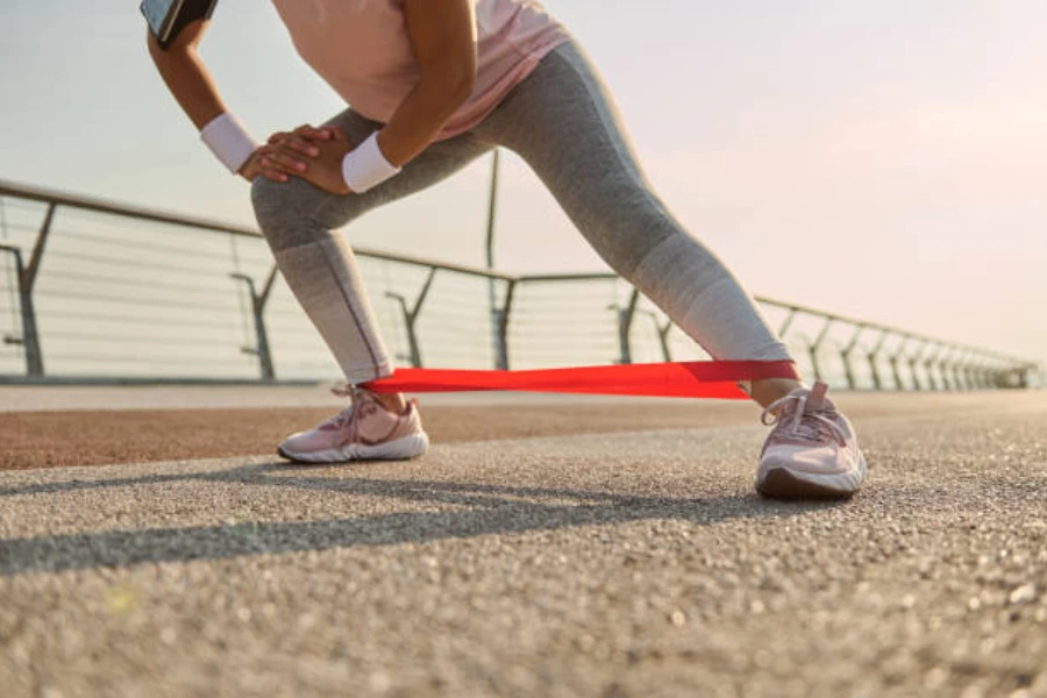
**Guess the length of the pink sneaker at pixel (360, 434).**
The estimated length of the pink sneaker at pixel (360, 434) is 0.25 meters.

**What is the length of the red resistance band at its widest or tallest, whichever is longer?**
Lengthwise, the red resistance band comes in at around 0.65 meters.

